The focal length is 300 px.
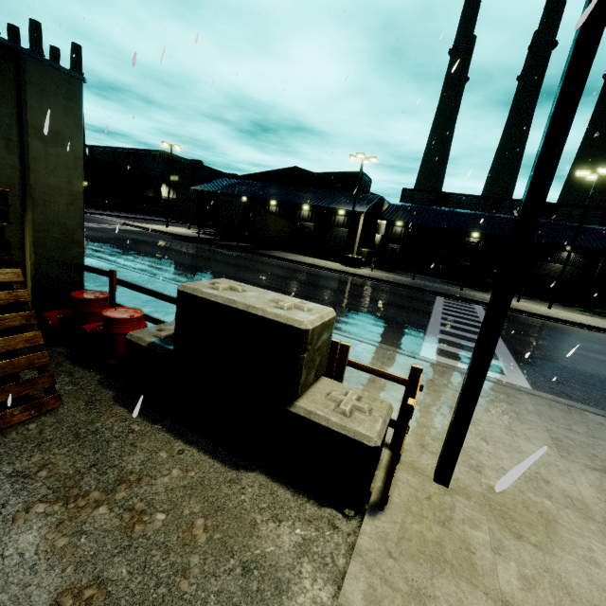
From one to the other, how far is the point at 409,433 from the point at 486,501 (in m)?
1.27

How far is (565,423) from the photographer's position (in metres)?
5.90

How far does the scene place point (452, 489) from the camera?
12.4ft

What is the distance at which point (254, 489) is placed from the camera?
3471mm

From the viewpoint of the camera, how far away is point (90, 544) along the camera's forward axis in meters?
2.64

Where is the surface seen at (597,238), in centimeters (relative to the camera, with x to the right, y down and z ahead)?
(2948, -648, 3028)

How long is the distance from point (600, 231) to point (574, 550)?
136 feet

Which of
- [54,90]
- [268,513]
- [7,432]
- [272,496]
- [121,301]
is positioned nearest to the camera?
[268,513]

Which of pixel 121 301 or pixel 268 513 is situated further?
pixel 121 301

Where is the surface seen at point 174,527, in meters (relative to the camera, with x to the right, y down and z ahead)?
(-1.23, 2.16, 2.90)

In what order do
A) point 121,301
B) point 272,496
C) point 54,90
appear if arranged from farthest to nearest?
point 121,301
point 54,90
point 272,496

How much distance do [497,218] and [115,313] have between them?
4127 centimetres

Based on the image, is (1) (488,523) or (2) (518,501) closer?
(1) (488,523)

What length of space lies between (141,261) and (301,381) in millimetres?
15300

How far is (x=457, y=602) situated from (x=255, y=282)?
1397 centimetres

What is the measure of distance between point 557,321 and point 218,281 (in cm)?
2280

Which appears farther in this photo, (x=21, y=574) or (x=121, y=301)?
(x=121, y=301)

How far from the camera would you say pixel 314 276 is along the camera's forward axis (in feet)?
69.7

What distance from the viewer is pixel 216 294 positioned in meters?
3.82

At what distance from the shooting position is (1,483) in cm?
304

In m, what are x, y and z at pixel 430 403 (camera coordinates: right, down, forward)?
(2.43, 1.92, 5.77)

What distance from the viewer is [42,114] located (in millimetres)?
5543

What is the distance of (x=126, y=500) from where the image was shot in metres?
3.09
